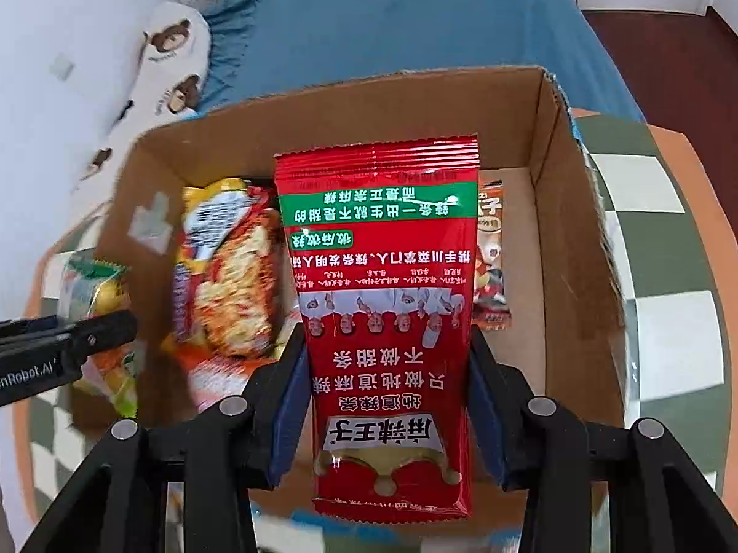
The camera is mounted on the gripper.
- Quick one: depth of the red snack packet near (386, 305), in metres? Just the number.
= 0.098
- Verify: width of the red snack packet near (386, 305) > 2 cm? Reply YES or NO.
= YES
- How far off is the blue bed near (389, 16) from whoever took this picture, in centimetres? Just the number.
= 97.8
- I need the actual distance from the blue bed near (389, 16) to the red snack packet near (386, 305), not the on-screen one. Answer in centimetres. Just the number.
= 109.8
